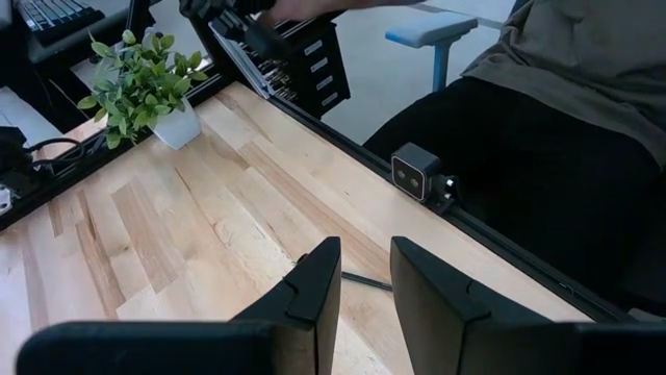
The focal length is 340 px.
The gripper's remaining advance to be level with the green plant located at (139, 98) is 13.8in.
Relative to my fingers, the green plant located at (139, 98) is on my left.
